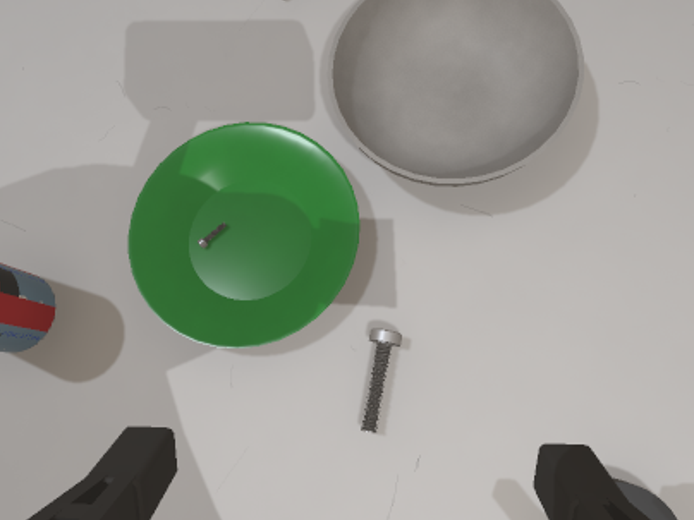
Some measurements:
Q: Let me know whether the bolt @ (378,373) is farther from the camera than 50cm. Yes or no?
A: No.
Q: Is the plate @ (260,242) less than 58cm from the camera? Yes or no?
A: Yes.
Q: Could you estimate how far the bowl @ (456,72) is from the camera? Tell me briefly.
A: I'd estimate 34.7cm.
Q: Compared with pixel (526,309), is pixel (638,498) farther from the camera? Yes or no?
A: No.
